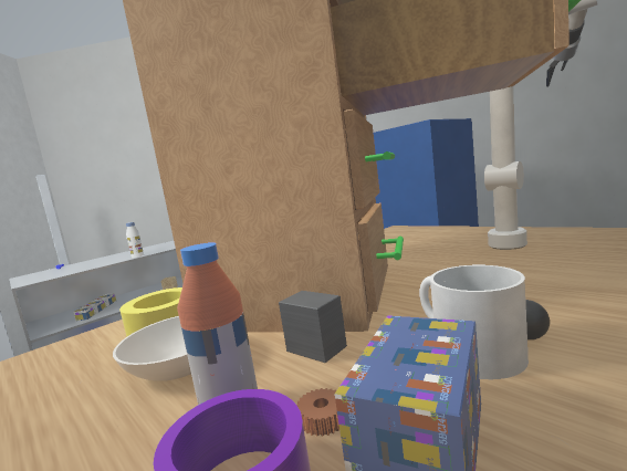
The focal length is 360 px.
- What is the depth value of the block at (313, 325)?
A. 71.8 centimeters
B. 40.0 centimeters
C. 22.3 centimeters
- B
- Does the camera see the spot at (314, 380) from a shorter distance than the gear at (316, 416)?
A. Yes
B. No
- B
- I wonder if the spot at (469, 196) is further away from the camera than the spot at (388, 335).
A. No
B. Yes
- B
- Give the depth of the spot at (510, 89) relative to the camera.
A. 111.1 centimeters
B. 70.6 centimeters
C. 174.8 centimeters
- B
